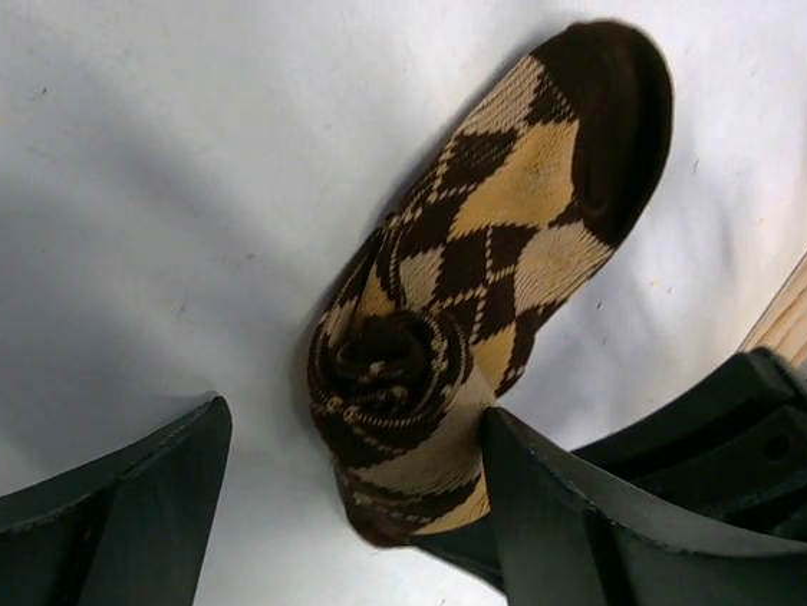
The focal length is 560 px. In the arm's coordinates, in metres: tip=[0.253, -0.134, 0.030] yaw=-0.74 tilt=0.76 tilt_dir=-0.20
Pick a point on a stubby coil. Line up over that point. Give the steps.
Stubby coil: pixel (397, 385)
Where the gripper would land: (353, 415)
Gap right in the image ≈ 0.010 m
Gap up in the image ≈ 0.009 m
Image right, in the arm's axes = (cos(yaw), sin(yaw)) = (cos(-0.74), sin(-0.74)) = (0.738, -0.674)
Image up, in the arm's axes = (-sin(yaw), cos(yaw)) = (0.674, 0.738)
Move = gap right * image right + gap up * image up = 0.010 * (0.738, -0.674) + 0.009 * (0.674, 0.738) = (0.013, 0.000) m
Goal = tip + move = (0.253, -0.134) + (0.013, 0.000) = (0.266, -0.134) m
Distance to move = sqrt(0.013^2 + 0.000^2) = 0.013 m
Lined up before moving (within 0.02 m)? 0.013 < 0.02, so yes
